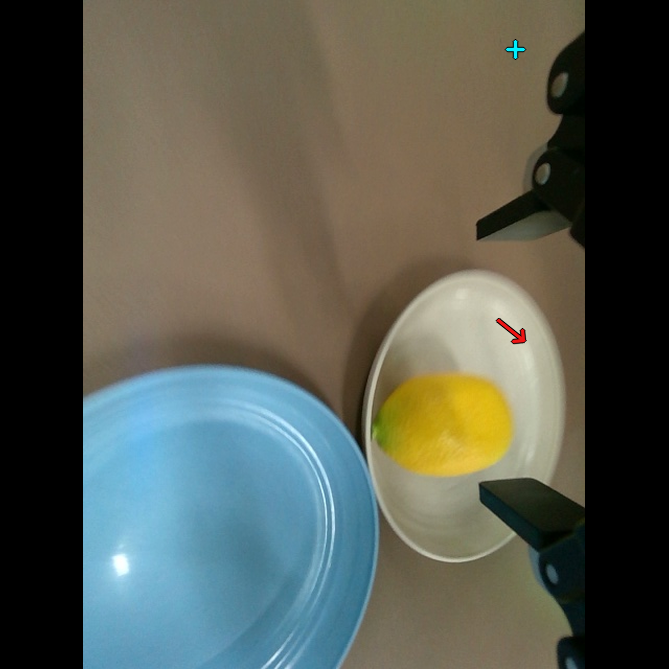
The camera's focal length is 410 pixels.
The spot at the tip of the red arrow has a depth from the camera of 321 mm.
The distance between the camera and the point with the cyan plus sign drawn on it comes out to 337 mm.
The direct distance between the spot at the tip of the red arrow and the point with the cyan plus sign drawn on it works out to 245 mm.
